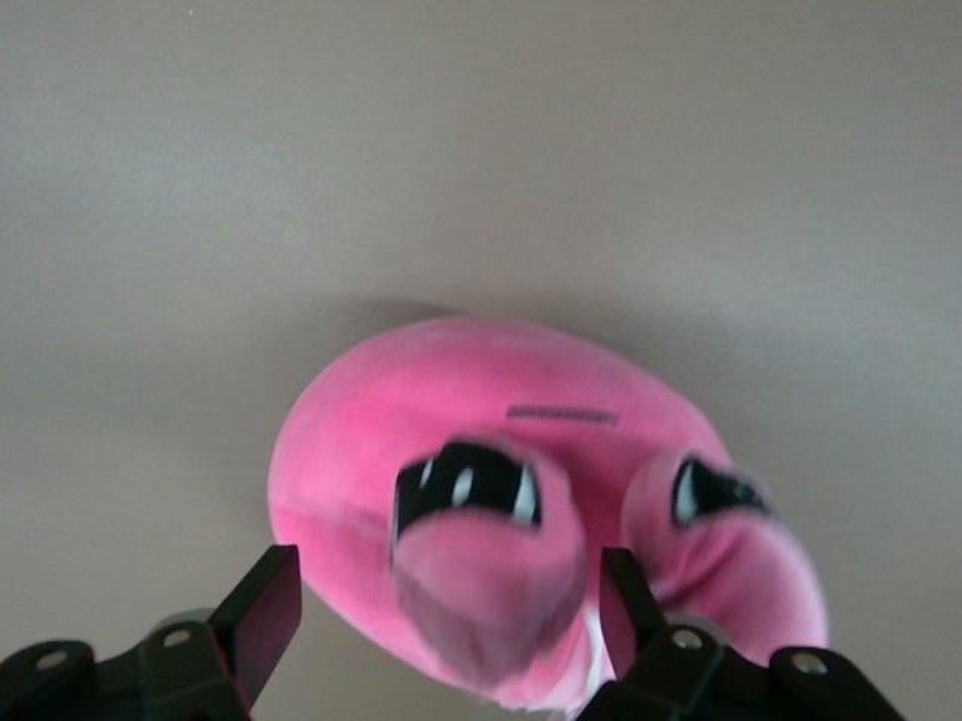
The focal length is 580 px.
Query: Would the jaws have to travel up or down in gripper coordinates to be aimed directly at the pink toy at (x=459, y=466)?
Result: up
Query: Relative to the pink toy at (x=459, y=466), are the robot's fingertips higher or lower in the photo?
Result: lower
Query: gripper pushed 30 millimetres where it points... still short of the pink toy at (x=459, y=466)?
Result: nope
